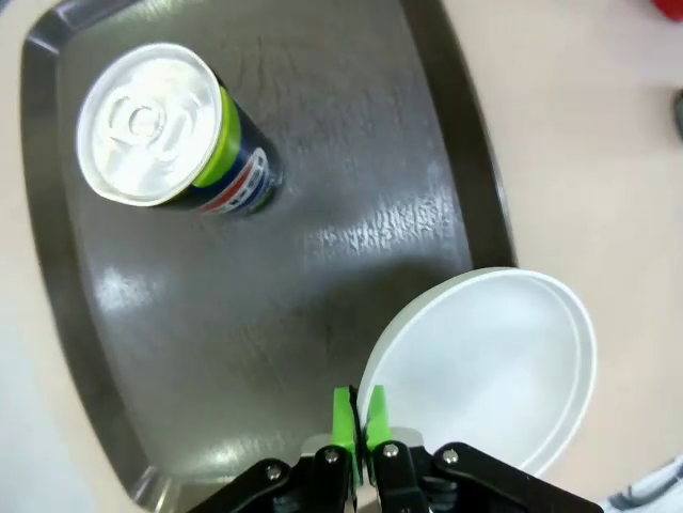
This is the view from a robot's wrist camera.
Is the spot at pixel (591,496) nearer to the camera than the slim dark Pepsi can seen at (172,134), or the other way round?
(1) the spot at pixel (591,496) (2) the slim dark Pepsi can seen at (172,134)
(2)

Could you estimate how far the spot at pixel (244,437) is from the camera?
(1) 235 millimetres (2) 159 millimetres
(1)

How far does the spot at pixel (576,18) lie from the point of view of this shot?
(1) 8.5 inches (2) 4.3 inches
(1)

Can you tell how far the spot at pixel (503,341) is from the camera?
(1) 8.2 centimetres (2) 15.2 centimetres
(2)

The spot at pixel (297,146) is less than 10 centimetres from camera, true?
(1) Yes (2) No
(2)

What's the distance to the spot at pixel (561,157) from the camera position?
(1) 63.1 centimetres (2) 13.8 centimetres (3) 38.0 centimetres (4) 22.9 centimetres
(4)

